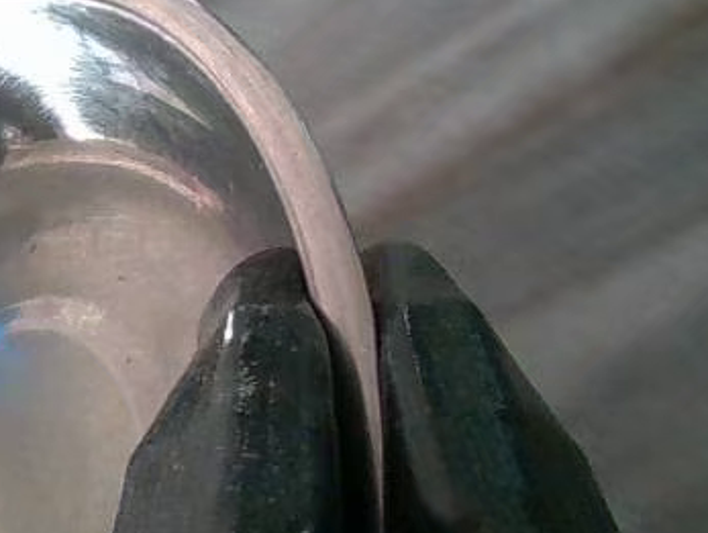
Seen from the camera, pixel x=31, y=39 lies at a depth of 13.0cm.
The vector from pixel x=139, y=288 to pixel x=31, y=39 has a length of 4.5cm.
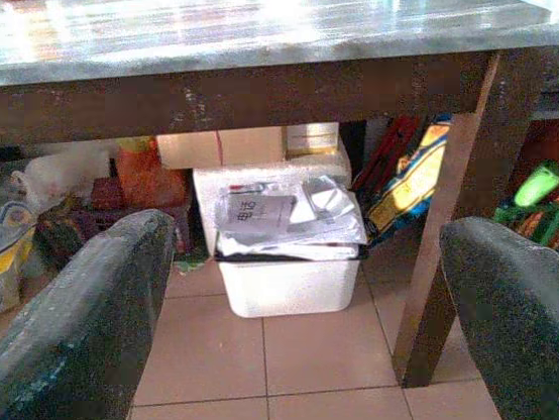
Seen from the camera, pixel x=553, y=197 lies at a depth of 91.9cm.
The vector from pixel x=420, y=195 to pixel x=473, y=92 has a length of 45.6cm.
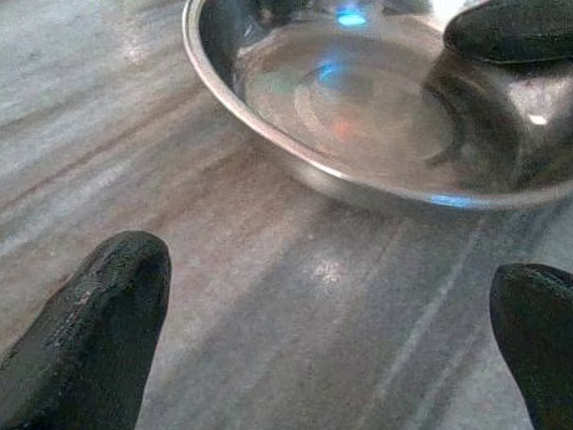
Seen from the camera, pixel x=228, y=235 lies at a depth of 15.4cm.
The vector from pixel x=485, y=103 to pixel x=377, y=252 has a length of 9.9cm.
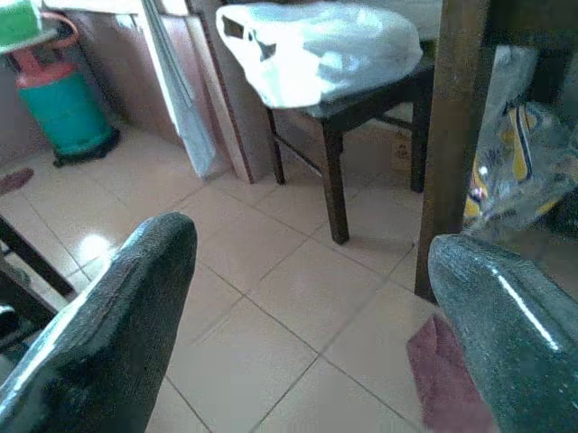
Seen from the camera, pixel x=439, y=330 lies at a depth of 83.3cm.
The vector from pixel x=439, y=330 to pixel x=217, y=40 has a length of 97.3cm.
